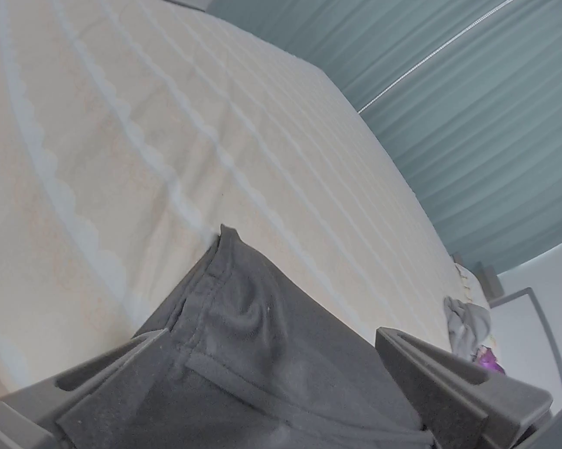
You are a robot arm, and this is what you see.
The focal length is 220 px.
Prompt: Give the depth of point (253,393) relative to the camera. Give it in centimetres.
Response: about 11.9 centimetres

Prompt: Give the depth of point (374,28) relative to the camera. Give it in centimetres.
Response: about 117.3 centimetres

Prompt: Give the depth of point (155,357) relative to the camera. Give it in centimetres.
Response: about 7.7 centimetres

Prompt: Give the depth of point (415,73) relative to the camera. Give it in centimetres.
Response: about 119.1 centimetres

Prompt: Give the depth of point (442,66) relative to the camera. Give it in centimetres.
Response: about 109.2 centimetres

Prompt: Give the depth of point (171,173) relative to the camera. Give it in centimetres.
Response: about 17.1 centimetres

